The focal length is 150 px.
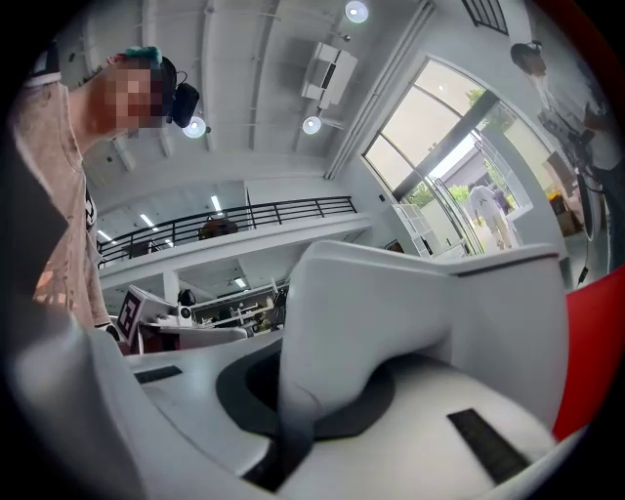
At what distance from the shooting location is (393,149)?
9.977ft

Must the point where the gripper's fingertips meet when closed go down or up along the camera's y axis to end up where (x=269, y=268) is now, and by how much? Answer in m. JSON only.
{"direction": "down", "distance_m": 0.519}

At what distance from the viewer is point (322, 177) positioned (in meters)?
4.416

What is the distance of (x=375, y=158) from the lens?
11.729ft

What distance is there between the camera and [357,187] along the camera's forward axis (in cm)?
397.7

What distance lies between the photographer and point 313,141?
158.53 inches

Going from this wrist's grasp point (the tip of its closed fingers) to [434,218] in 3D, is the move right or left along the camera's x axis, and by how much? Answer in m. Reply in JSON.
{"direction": "right", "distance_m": 2.637}

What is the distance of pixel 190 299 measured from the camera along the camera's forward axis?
2015 mm

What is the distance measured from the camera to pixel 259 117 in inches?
114.54

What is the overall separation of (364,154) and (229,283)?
540.3cm

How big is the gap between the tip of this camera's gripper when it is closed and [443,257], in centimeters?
263.3

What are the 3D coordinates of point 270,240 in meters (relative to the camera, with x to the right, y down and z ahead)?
(-0.864, -0.173, 2.897)

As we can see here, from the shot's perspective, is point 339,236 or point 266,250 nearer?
point 266,250

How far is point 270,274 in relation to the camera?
5.054 metres

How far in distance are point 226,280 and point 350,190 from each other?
4696 mm

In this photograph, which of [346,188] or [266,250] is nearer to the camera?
[266,250]

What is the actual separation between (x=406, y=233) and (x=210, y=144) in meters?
5.055

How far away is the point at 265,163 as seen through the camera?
12.698 ft

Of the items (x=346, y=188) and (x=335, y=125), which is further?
(x=346, y=188)

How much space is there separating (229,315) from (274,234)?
175.6cm

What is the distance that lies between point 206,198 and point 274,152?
107.37 inches

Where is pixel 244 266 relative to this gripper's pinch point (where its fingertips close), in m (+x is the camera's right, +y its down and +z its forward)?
(-1.670, 0.357, 3.253)

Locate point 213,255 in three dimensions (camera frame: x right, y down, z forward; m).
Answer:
(-1.860, 0.113, 2.414)

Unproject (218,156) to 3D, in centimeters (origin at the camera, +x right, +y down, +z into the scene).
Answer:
(-280.0, -271.8, 344.1)

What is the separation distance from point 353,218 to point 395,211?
1579 millimetres
